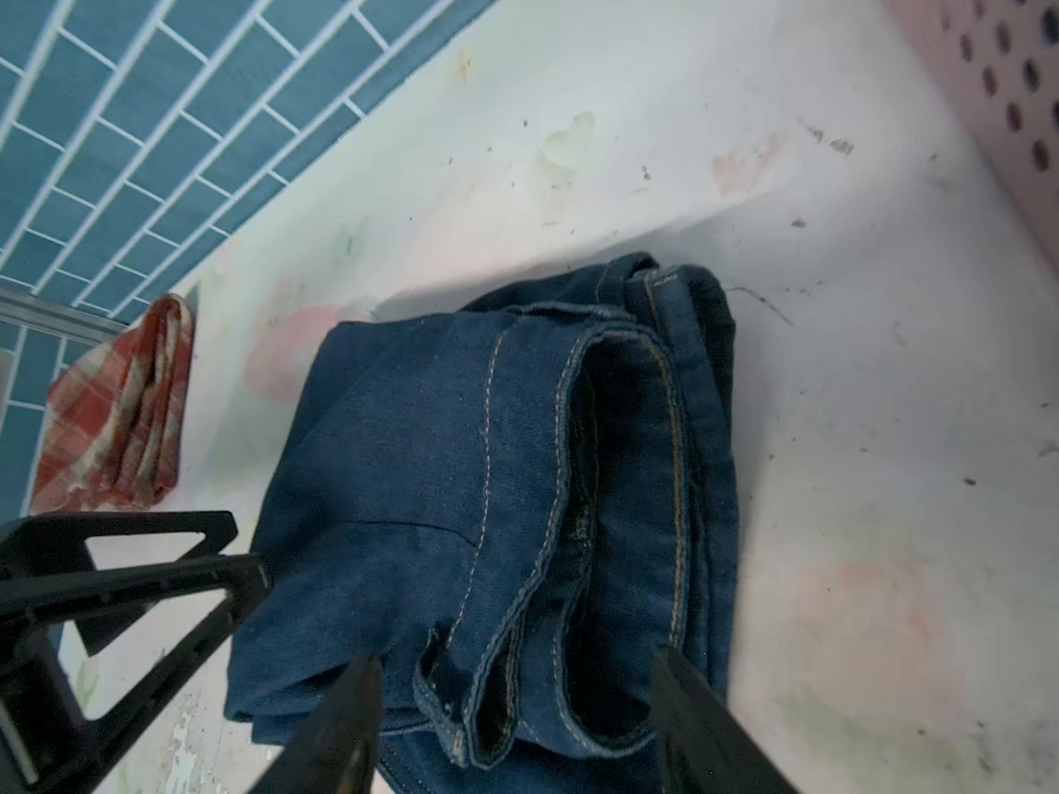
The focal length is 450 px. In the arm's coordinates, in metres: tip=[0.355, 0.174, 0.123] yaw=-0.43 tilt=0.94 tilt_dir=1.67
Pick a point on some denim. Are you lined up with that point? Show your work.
Denim: pixel (496, 530)
Where the gripper would land if it went straight down: (636, 626)
Offset right in the image ~ -0.035 m
Offset up in the image ~ 0.030 m
Image right, in the arm's axes = (cos(yaw), sin(yaw)) = (cos(-0.43), sin(-0.43)) = (0.909, -0.417)
Image up, in the arm's axes = (-sin(yaw), cos(yaw)) = (0.417, 0.909)
Move = offset right * image right + offset up * image up = -0.035 * (0.909, -0.417) + 0.030 * (0.417, 0.909) = (-0.019, 0.042) m
Goal = tip + move = (0.355, 0.174) + (-0.019, 0.042) = (0.336, 0.216) m
Length of the move = sqrt((-0.019)**2 + 0.042**2) = 0.046 m
Lined up (within 0.02 m)? 0.046 >= 0.02, so no
